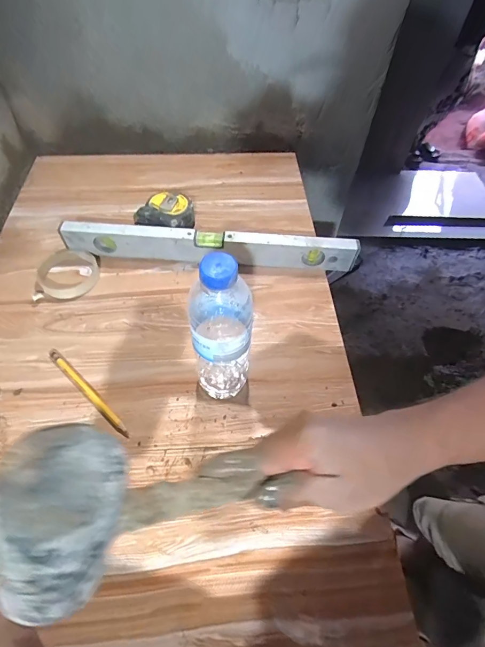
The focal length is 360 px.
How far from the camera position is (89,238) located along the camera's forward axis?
0.558m

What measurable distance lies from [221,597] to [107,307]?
38.9cm

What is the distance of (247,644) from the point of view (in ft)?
1.041

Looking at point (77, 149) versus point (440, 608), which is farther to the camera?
point (440, 608)

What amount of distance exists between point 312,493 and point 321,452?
0.030 m

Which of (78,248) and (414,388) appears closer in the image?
(78,248)

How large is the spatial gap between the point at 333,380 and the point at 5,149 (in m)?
0.745

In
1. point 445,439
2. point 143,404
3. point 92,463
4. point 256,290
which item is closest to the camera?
point 92,463

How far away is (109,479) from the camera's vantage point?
182 millimetres

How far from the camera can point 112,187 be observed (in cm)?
72.0

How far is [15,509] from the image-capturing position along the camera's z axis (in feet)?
0.515

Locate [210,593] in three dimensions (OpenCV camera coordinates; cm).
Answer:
(-3.0, 25.6, 33.8)

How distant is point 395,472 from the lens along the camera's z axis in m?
0.253

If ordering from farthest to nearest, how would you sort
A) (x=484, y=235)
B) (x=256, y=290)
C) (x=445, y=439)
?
1. (x=484, y=235)
2. (x=256, y=290)
3. (x=445, y=439)

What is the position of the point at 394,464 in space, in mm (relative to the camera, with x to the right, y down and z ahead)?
(109, 101, 256)

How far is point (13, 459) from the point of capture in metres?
0.174

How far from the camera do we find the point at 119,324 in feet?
1.690

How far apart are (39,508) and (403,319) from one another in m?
1.582

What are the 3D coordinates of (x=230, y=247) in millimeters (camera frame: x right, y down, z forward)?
(-19, -118, 557)

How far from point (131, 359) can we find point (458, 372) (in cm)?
133.4

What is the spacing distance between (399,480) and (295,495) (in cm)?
7.4

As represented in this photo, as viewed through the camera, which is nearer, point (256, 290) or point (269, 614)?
point (269, 614)

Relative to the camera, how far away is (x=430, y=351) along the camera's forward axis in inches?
55.25
